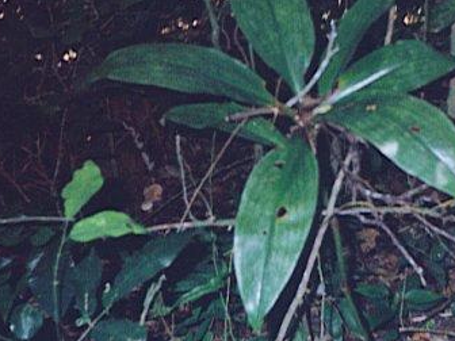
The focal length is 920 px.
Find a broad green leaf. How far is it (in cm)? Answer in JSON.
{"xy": [274, 225], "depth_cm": 116.1}
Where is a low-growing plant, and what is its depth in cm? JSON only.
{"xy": [306, 111], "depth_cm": 127.9}
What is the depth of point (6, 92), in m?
1.978
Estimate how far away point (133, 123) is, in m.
2.245
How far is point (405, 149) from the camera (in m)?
1.167
